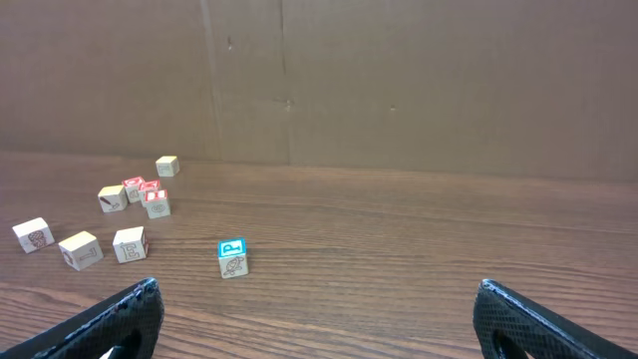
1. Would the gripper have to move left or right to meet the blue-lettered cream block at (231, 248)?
Relative to my fingers, the blue-lettered cream block at (231, 248) is on my left.
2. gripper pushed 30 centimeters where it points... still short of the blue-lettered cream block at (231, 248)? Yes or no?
no
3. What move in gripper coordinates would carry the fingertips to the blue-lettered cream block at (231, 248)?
In the end effector's own frame, reaching the blue-lettered cream block at (231, 248) takes a move of 9.7 centimeters left, 15.3 centimeters down and 22.7 centimeters forward.
